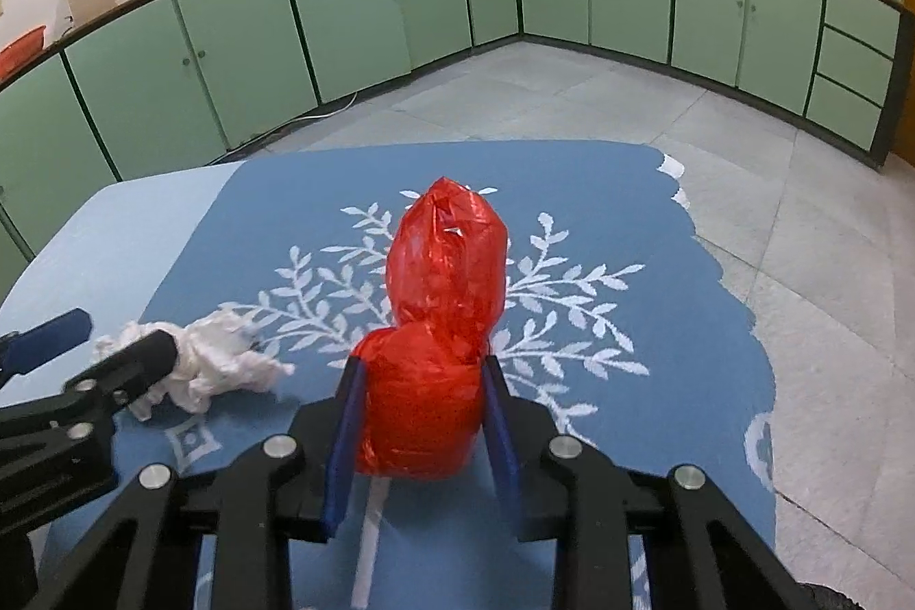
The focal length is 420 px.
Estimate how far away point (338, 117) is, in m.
1.65
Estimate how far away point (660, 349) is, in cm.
15.1
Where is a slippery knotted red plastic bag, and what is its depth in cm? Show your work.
Position in the image: (446, 261)
Endpoints: (399, 476), (457, 183)
Apparent size = √((457 - 399)² + (476 - 183)²) = 299 px
True size ≈ 8.4 cm
Depth = focal length · true size / apparent size = 420 · 8.4 / 299 = 11.8 cm
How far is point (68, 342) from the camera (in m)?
0.16
